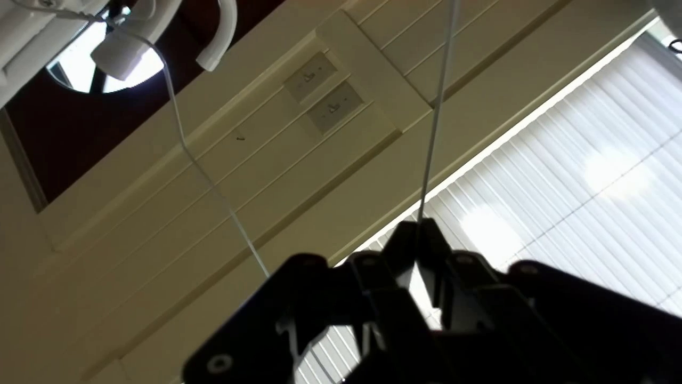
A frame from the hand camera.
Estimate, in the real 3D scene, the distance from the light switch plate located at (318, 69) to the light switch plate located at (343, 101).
0.102m

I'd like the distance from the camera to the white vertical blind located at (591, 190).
0.723m

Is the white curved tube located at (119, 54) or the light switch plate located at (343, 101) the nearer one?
the white curved tube

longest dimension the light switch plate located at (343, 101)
0.114m

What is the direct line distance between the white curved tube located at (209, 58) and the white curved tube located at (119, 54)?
0.222m

